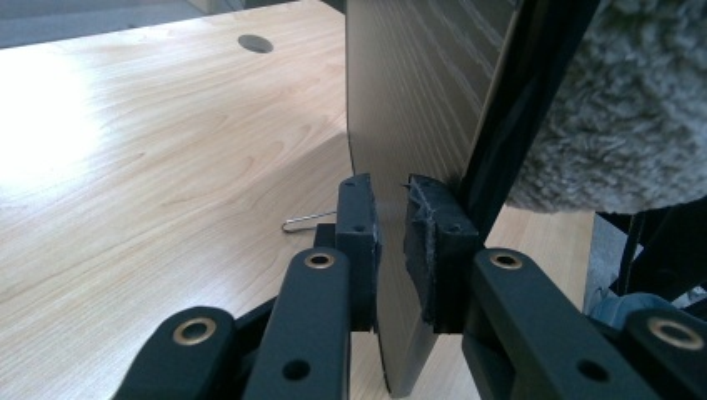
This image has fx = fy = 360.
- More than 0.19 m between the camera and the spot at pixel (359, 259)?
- Nope.
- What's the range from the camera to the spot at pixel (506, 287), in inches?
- 2.6 in.
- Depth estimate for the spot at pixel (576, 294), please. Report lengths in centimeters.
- 37.7 cm.
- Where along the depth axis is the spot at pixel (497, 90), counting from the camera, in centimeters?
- 6.9 cm.
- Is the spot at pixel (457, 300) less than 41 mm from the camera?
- Nope.
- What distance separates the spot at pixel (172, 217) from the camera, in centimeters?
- 28.7 cm.
